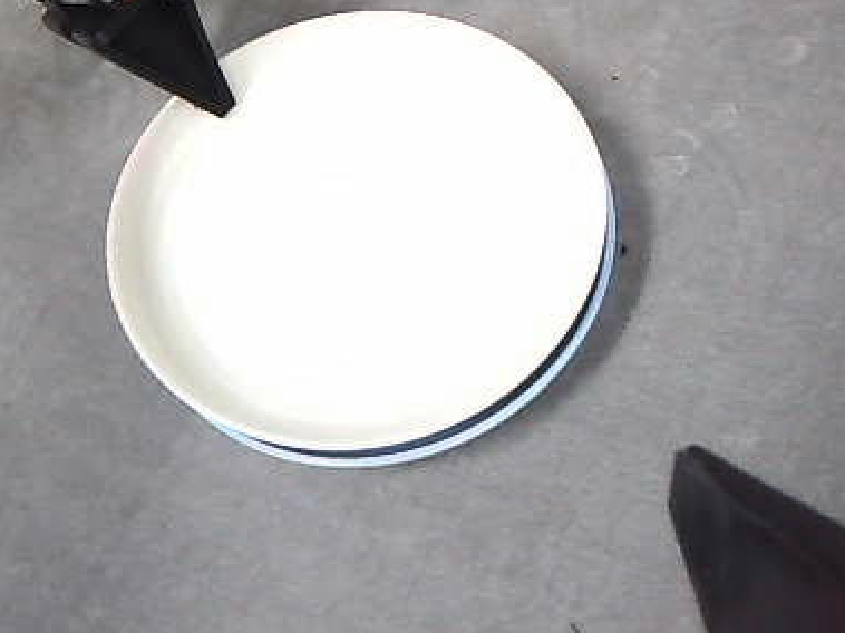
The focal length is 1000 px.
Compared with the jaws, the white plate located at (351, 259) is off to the right.
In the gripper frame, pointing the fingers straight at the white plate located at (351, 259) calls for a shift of 0.02m right and 0.09m down.
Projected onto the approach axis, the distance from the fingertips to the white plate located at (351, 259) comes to 0.30m.
